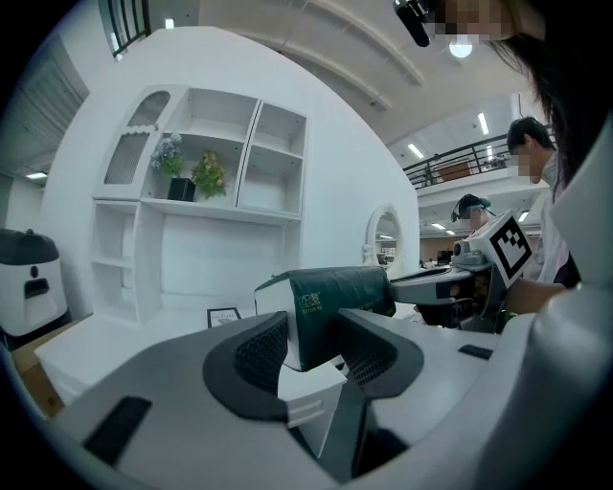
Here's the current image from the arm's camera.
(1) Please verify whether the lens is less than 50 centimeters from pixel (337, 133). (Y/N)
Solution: N
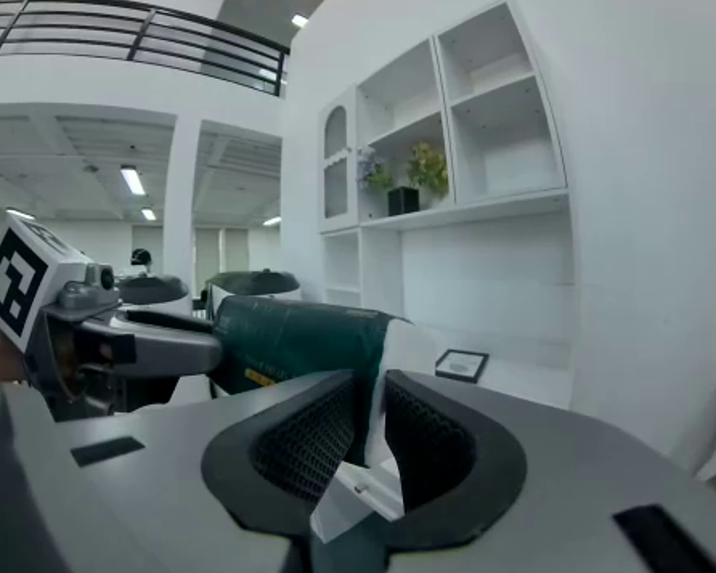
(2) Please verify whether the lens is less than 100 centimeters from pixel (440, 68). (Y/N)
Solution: Y
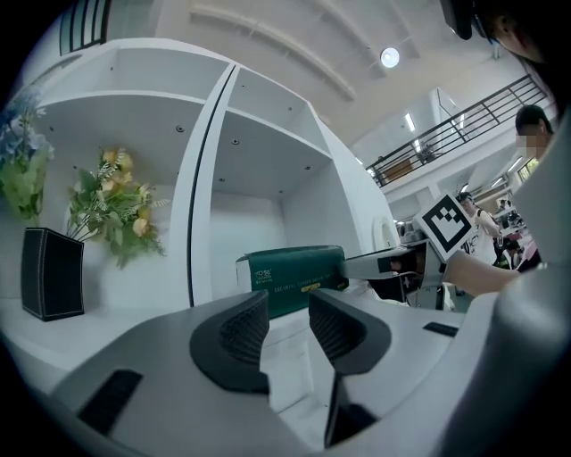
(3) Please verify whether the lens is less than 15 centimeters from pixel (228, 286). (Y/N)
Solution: N
